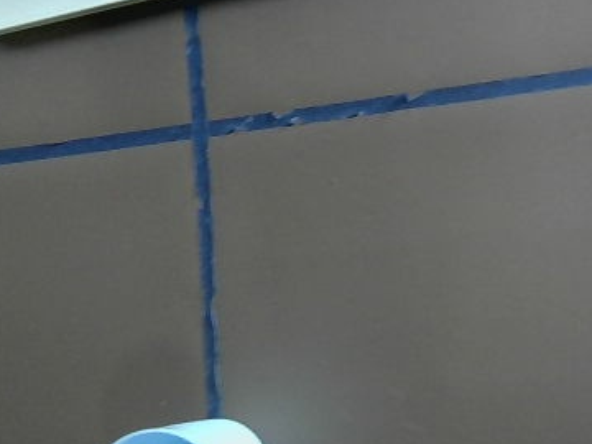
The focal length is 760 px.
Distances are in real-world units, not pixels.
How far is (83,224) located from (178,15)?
142 mm

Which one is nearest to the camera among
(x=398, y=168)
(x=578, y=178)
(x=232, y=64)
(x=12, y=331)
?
(x=578, y=178)

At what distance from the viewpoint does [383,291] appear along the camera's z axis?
432 mm

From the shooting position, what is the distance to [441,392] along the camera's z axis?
0.420 m

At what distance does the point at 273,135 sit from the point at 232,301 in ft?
0.331

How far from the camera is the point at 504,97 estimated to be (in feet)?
1.375

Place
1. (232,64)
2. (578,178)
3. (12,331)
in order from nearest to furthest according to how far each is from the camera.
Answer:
(578,178), (232,64), (12,331)

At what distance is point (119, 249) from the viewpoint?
1.571 feet

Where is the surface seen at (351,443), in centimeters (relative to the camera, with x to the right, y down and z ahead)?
(3.1, 12.4, 43.2)

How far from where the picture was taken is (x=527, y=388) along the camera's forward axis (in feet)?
1.335

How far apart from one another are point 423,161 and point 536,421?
156 millimetres

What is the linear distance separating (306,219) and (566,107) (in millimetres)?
162

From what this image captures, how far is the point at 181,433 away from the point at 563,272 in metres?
0.214

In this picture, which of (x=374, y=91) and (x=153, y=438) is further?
(x=374, y=91)

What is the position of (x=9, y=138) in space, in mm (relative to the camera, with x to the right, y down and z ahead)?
(-181, -53, 505)

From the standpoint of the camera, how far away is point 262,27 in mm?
462

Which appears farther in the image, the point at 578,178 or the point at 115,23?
the point at 115,23

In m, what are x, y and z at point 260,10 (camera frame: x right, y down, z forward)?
(-0.021, -0.129, 0.463)

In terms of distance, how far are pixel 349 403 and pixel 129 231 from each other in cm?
16.9

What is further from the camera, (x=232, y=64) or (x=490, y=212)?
(x=232, y=64)

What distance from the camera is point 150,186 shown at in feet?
1.560

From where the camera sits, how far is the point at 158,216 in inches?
18.62

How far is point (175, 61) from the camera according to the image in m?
0.476
